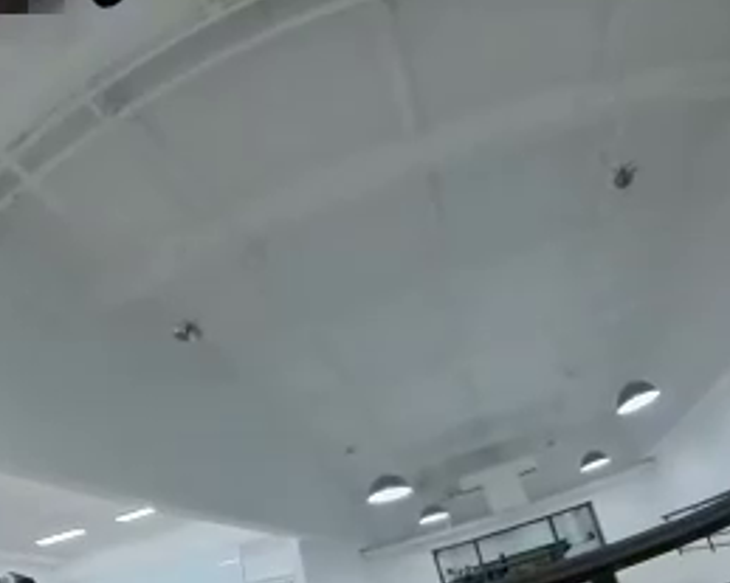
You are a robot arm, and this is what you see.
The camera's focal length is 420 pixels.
Which is the closer of the two, the spot at pixel column 553, row 454 or the spot at pixel column 145, row 226?
Pretty sure it's the spot at pixel column 145, row 226.
Looking from the camera, how much further away is the spot at pixel column 257, row 212 than the spot at pixel column 297, row 97, in meters?
Looks like 0.54m.
Hey, which is nearer the camera, the spot at pixel column 229, row 94 or the spot at pixel column 500, row 375?
The spot at pixel column 229, row 94.
What is the depth value of the spot at pixel column 300, row 153, in meters?
Around 2.82m.
Measure how far the spot at pixel column 229, row 94 and the spot at pixel column 145, row 226 are from each other. (Unit: meters)
I'd say 1.10m.
Q: distance between the spot at pixel column 297, row 97 and the spot at pixel column 300, row 153, in meters?
It's about 0.38m.
